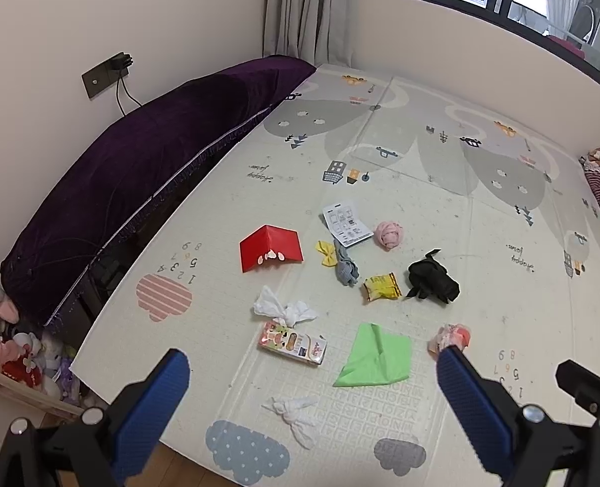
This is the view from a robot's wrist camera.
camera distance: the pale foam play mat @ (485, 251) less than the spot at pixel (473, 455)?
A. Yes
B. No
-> B
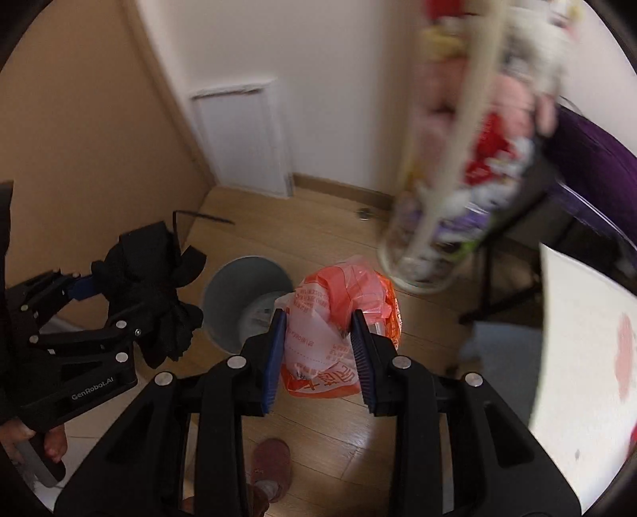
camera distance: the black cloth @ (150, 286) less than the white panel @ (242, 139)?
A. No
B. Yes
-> B
